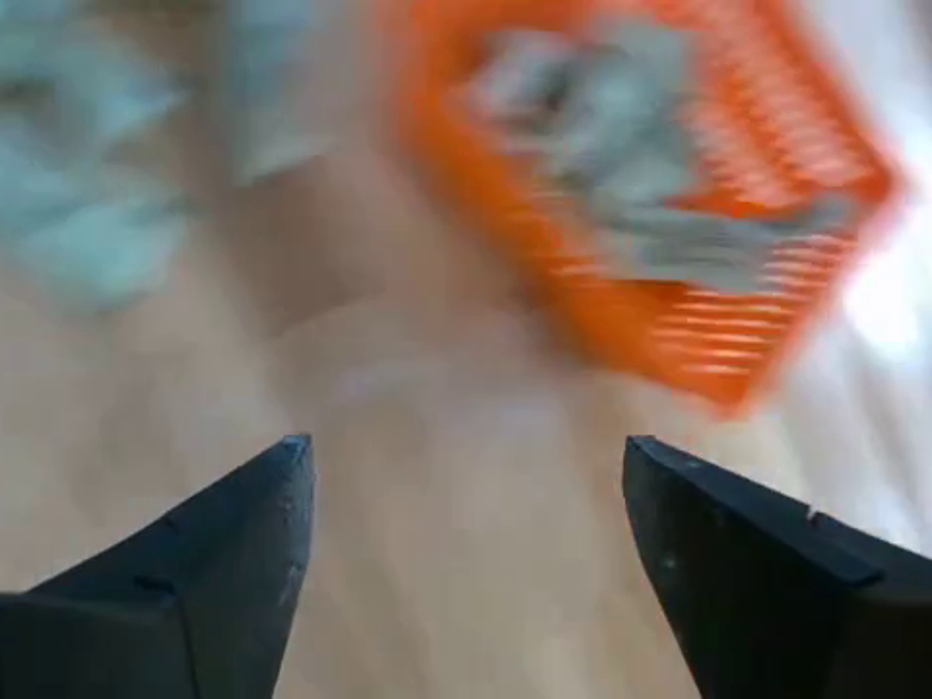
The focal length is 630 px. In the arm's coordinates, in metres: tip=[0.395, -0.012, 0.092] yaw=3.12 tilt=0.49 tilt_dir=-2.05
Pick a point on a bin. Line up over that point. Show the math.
Bin: at (719, 332)
Going straight down, the gripper lands at: (377, 431)
Gap right in the image ~ 0.113 m
Gap up in the image ~ 0.033 m
Image right, in the arm's axes = (cos(yaw), sin(yaw)) = (cos(3.12), sin(3.12)) = (-1.000, 0.022)
Image up, in the arm's axes = (-sin(yaw), cos(yaw)) = (-0.022, -1.000)
Move = gap right * image right + gap up * image up = 0.113 * (-1.000, 0.022) + 0.033 * (-0.022, -1.000) = (-0.114, -0.031) m
Target = tip + move = (0.395, -0.012) + (-0.114, -0.031) = (0.281, -0.043) m
Distance to move = sqrt((-0.114)**2 + (-0.031)**2) = 0.118 m
Already lined up (within 0.02 m)? 0.118 >= 0.02, so no
